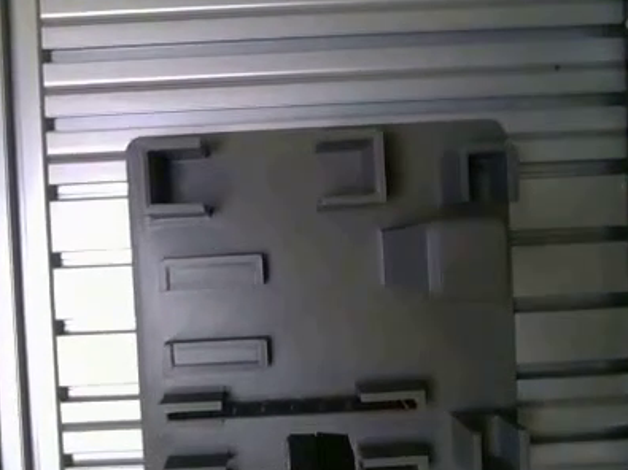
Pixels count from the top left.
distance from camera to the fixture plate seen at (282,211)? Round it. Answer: 36cm
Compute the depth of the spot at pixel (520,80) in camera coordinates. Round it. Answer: 38cm
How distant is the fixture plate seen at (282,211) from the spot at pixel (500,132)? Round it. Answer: 13cm
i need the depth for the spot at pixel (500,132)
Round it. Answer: 37cm
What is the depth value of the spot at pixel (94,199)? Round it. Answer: 36cm
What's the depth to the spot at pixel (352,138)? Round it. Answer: 33cm
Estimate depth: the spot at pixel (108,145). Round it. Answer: 36cm
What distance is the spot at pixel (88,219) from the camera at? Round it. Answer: 36cm
